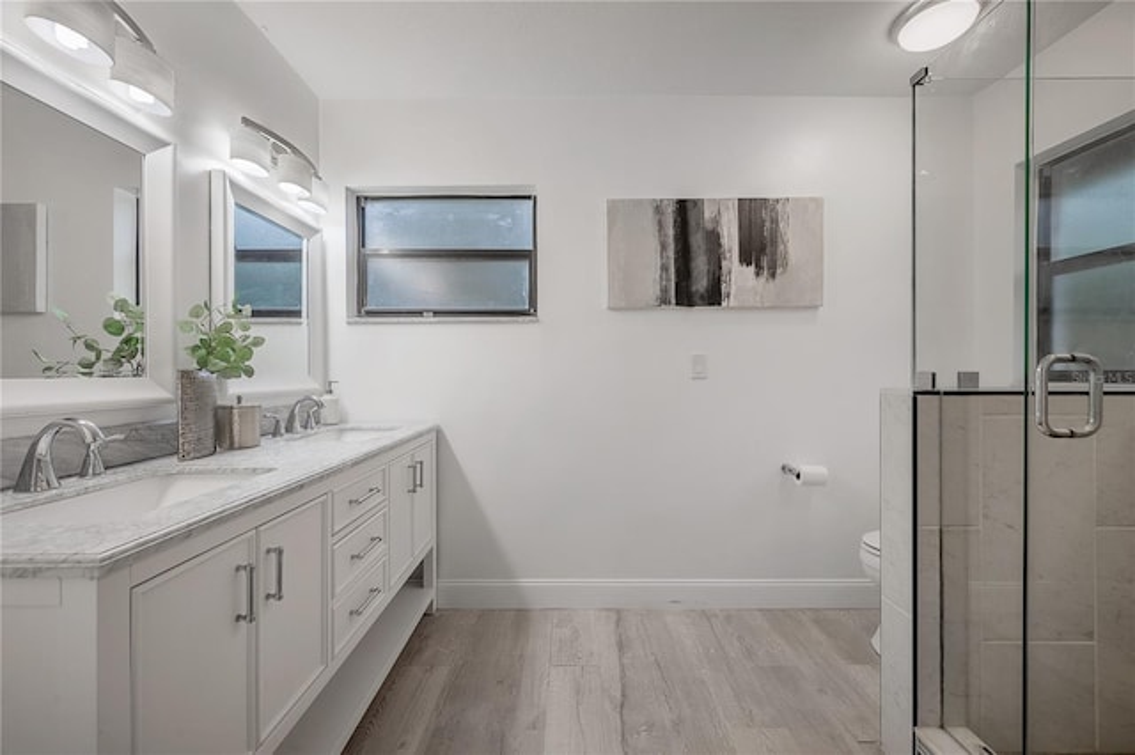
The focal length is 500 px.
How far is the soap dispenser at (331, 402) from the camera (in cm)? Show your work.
Opposite edges: (330, 380), (332, 424)
Physical span ≈ 20.5 cm
Span in pixels = √((332 - 330)² + (424 - 380)²) = 44 px
Distance from the camera = focal length · physical span / span in pixels = 500 · 20.5 / 44 = 233.0 cm
